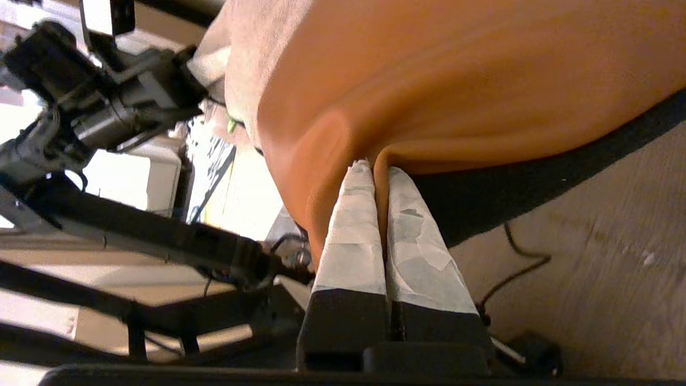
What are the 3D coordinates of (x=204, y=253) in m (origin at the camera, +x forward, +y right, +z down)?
(0.612, -0.247, 0.105)

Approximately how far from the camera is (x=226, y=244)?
63.6cm

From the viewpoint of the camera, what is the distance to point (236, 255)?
63.1 centimetres

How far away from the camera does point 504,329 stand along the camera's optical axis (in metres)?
0.73

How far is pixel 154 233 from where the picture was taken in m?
0.59

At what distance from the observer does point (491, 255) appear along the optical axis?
0.79 metres

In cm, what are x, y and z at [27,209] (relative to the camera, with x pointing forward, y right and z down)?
(51.3, -47.3, 2.3)

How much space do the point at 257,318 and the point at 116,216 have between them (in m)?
0.37

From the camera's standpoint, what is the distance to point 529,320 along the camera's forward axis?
0.70 metres

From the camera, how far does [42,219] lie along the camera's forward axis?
1.719 ft

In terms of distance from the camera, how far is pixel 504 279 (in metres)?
0.75

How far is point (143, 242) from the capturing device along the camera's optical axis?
0.57 metres

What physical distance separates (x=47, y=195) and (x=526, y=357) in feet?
2.76

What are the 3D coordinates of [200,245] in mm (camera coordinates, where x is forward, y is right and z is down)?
(615, -256, 91)
